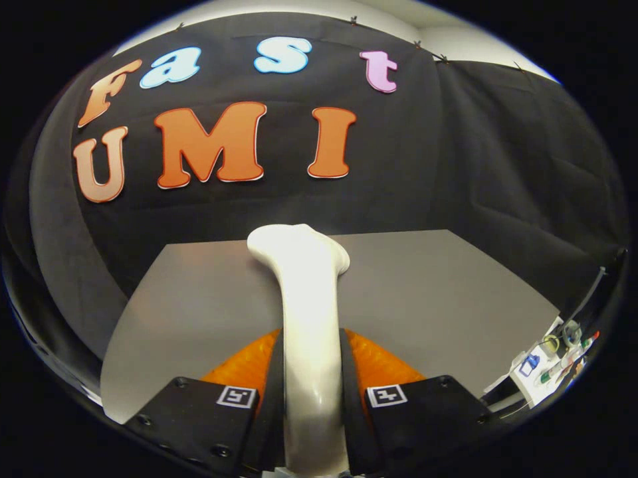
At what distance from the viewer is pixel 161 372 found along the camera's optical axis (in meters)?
0.10

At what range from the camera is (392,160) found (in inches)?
33.77

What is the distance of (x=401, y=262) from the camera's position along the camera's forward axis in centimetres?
30.2

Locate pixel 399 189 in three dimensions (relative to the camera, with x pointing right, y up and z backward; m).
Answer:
(0.370, 0.265, -0.938)

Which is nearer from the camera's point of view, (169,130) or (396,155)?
(169,130)

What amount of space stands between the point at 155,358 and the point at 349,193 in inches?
33.65

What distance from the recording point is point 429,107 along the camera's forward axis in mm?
786

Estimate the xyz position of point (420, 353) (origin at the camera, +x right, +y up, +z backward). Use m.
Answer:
(0.089, -0.113, -0.149)

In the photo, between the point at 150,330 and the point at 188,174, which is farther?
the point at 188,174

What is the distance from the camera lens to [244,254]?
303 millimetres

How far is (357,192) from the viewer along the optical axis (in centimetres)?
87.2

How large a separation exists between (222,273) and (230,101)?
66.8cm

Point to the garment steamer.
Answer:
(310,318)

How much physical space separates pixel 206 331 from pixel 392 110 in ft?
3.36

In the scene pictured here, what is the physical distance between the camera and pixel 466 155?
0.80 m

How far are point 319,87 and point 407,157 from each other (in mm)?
522

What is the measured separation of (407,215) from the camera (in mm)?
1027

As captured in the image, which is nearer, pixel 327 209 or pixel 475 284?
pixel 475 284
